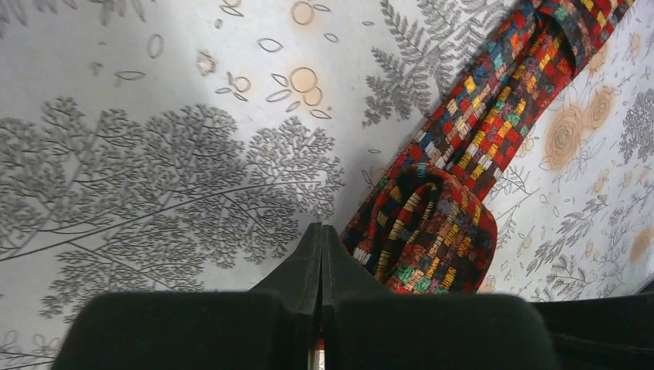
- more distant of the surface at x=365, y=277 / the surface at x=90, y=232: the surface at x=90, y=232
- 3D distance between the surface at x=365, y=277 and the surface at x=90, y=232: 9.4 centimetres
- the surface at x=254, y=237 range from camera: 14.0 centimetres
- distance from camera to the surface at x=453, y=179: 13.0 centimetres
- the surface at x=287, y=69 depth value: 12.7 centimetres
